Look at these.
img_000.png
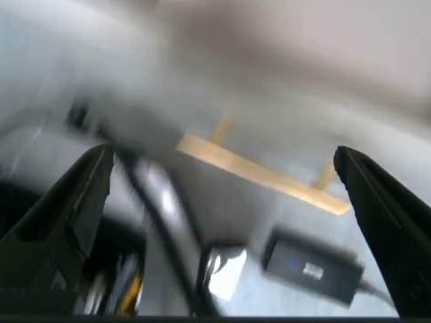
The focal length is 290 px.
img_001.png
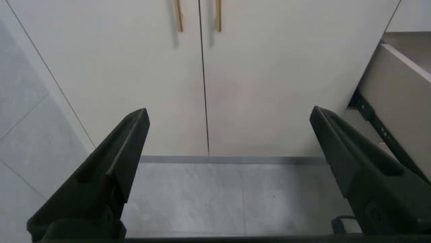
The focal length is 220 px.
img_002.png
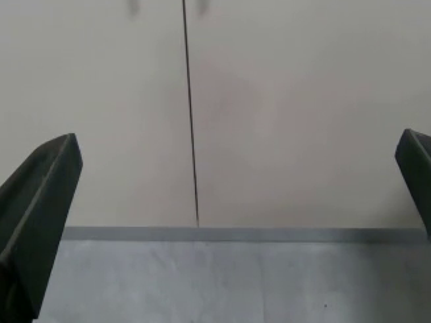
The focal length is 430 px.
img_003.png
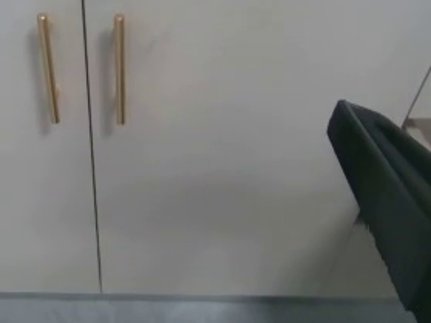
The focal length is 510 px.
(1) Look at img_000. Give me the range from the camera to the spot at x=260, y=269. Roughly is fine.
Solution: The z-distance from the camera to the spot at x=260, y=269 is 29 in.
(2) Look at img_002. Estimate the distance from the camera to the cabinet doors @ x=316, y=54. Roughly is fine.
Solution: Looking through the camera, the cabinet doors @ x=316, y=54 are about 22 in away.
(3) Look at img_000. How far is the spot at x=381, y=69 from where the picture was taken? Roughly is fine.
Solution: From where the picture was taken, the spot at x=381, y=69 is about 12 in away.
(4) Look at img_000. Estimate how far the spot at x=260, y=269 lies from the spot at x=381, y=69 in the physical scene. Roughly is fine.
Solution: The vector from the spot at x=381, y=69 to the spot at x=260, y=269 has a length of 23 in.
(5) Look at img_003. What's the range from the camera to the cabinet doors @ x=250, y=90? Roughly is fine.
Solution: Seen from the camera, the cabinet doors @ x=250, y=90 lie at a depth of 26 in.
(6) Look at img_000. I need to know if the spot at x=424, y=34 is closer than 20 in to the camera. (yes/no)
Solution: yes
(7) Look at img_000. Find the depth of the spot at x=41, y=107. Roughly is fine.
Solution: The spot at x=41, y=107 is at a depth of 28 in.
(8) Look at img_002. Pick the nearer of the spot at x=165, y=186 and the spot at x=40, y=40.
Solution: Comparing the spot at x=165, y=186 and the spot at x=40, y=40, the smaller distance from the camera belongs to the spot at x=40, y=40.
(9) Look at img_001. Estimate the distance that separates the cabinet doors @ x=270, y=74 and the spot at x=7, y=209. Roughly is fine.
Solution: A straight line from the cabinet doors @ x=270, y=74 to the spot at x=7, y=209 would be 29 in long.
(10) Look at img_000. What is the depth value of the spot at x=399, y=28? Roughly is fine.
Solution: The depth at the spot at x=399, y=28 is 12 in.
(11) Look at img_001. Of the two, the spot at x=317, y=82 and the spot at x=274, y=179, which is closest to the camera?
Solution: Between the spot at x=317, y=82 and the spot at x=274, y=179, the one that comes first in depth is the spot at x=317, y=82.
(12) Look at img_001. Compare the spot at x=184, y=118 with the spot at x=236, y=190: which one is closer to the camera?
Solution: Looking at the spot at x=184, y=118 and the spot at x=236, y=190, the camera sits closer to the spot at x=184, y=118.
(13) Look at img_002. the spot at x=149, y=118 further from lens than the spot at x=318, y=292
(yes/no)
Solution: no
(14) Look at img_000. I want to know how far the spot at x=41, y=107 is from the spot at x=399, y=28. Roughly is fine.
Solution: The segment joining the spot at x=41, y=107 and the spot at x=399, y=28 has a length of 30 in.
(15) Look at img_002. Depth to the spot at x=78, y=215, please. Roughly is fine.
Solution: The distance between the camera and the spot at x=78, y=215 comes out to 31 in.
